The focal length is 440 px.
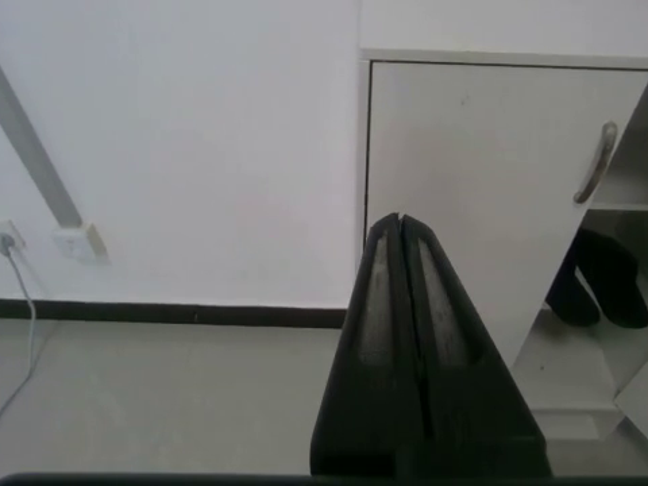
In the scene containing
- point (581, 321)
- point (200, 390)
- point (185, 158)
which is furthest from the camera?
point (200, 390)

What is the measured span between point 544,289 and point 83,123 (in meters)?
0.705

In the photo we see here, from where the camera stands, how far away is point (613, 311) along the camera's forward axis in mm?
609

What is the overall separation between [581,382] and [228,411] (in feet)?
2.170

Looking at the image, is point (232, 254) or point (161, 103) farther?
point (232, 254)

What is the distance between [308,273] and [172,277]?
0.917 ft

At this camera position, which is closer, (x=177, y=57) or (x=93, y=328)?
(x=177, y=57)

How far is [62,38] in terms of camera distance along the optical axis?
2.064 feet

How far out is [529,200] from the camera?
419mm

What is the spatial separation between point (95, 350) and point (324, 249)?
22.01 inches

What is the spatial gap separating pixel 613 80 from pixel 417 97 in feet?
0.517

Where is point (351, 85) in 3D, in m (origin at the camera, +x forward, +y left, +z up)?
(0.621, -0.040, 0.220)

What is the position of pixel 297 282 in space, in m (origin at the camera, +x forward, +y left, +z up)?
(0.913, 0.052, -0.081)

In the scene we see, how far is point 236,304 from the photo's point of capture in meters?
0.968

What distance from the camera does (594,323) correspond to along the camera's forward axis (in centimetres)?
59.9

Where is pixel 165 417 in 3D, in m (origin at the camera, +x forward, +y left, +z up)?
(0.879, 0.304, -0.338)

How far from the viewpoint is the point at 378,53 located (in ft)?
1.072

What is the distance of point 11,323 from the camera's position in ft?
3.480

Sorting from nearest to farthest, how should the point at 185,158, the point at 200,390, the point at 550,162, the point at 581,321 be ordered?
the point at 550,162 < the point at 581,321 < the point at 185,158 < the point at 200,390

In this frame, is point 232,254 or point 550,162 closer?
point 550,162

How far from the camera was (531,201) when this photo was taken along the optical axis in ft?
1.375

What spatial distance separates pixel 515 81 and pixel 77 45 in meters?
0.583

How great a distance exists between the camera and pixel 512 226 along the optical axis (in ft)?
1.450
